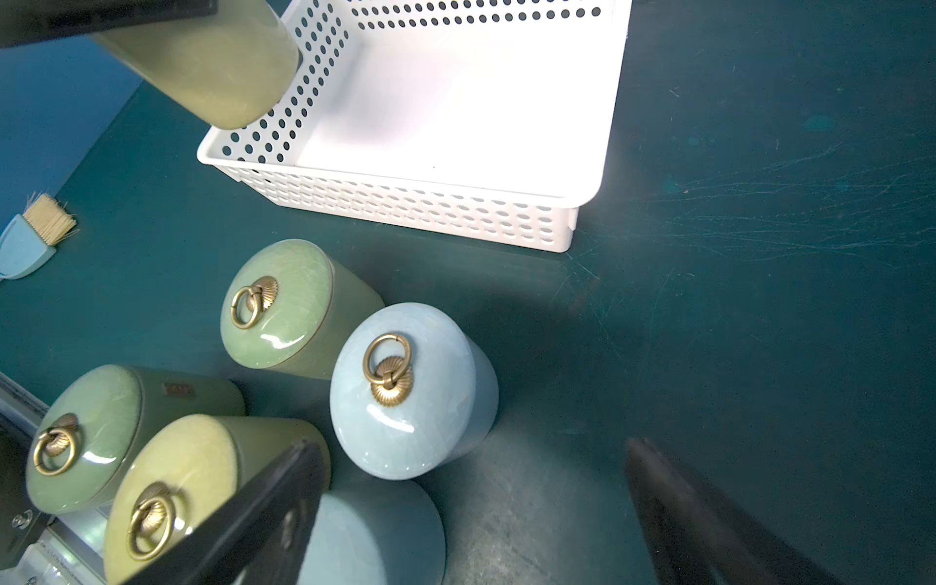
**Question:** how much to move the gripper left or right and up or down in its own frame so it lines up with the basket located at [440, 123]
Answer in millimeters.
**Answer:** The in-plane displacement from the gripper axis to the basket located at [440, 123] amounts to 32 millimeters to the left and 70 millimeters up.

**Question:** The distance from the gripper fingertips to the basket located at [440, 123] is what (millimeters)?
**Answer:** It's 326 millimeters.

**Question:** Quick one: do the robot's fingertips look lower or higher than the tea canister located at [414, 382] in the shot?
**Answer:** In the shot, the robot's fingertips appear lower than the tea canister located at [414, 382].

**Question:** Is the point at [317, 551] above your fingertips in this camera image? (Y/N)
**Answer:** N.

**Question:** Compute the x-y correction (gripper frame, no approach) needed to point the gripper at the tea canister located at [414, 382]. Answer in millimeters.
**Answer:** The in-plane displacement from the gripper axis to the tea canister located at [414, 382] amounts to 27 millimeters to the left and 28 millimeters down.

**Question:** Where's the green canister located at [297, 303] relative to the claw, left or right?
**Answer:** Left!

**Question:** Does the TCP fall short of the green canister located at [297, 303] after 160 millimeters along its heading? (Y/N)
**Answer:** N

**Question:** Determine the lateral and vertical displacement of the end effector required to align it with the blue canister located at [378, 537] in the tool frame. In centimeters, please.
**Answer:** Shift 4.2 centimeters to the left and 8.0 centimeters down.

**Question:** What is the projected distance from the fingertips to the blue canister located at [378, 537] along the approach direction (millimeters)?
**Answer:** The blue canister located at [378, 537]: 23 millimeters.

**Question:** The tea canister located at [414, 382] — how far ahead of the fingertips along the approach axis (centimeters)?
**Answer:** 6.1 centimeters in the pointing direction.

